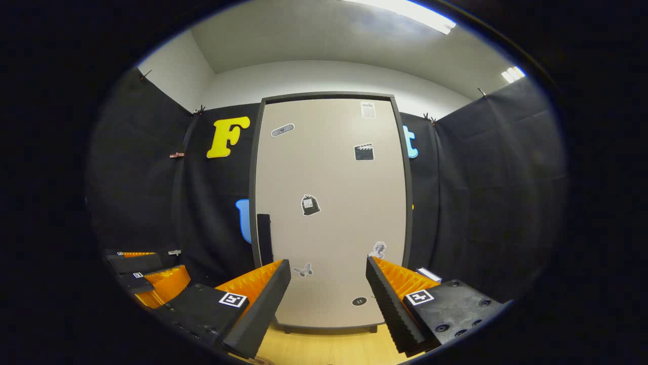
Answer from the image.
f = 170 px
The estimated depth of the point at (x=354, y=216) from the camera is 32.6 centimetres.
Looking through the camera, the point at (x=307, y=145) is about 35.2 centimetres away.
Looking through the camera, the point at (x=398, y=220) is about 31.5 centimetres away.
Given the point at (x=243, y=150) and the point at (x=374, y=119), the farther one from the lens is the point at (x=243, y=150).
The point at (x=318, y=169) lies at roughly 34.3 centimetres from the camera.
